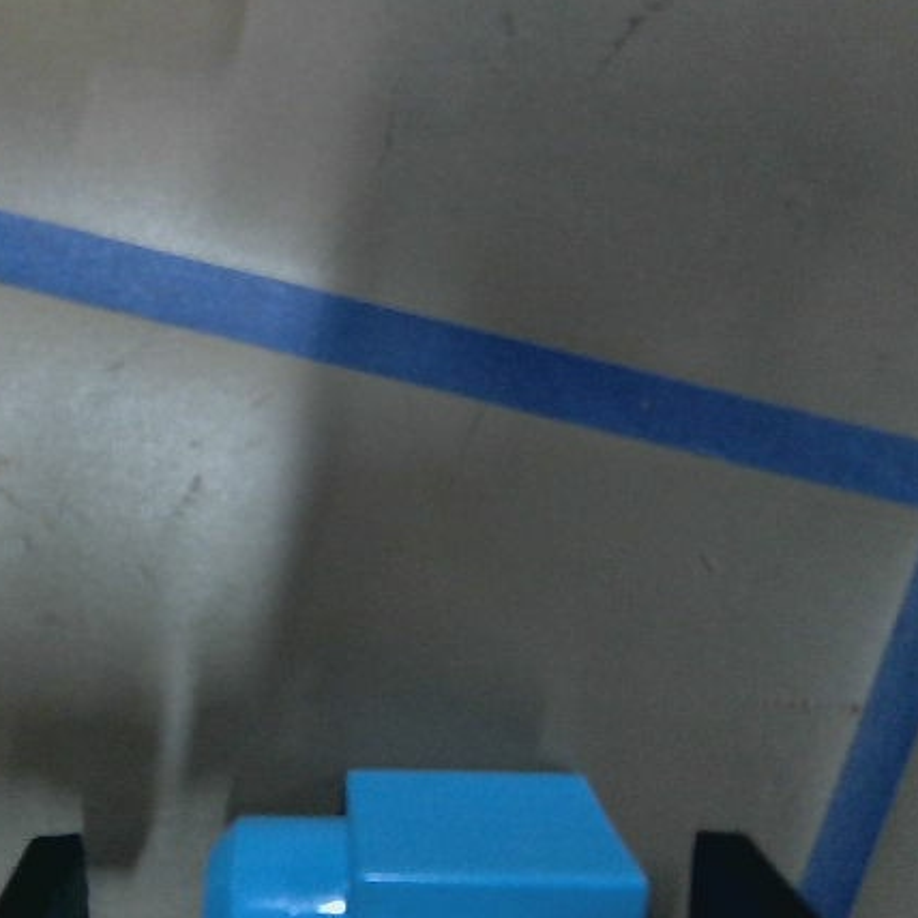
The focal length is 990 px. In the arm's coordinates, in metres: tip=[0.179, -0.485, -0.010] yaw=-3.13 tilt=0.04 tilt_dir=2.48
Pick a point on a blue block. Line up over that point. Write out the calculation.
Blue block: pixel (464, 886)
Spot straight below the gripper: (396, 849)
Offset right in the image ≈ 0.005 m
Offset up in the image ≈ 0.011 m, after correcting for the viewing angle (in raw pixels, the point is below the landing spot)
Image right, in the arm's axes = (cos(yaw), sin(yaw)) = (cos(-3.13), sin(-3.13)) = (-1.000, -0.012)
Image up, in the arm's axes = (-sin(yaw), cos(yaw)) = (0.012, -1.000)
Move = offset right × image right + offset up × image up = 0.005 × (-1.000, -0.012) + 0.011 × (0.012, -1.000) = (-0.005, -0.011) m
New position = tip + move = (0.179, -0.485) + (-0.005, -0.011) = (0.174, -0.496) m
Distance to move = √((-0.005)² + (-0.011)²) = 0.012 m
Lined up before the move (within 0.02 m)? 0.012 < 0.02, so yes
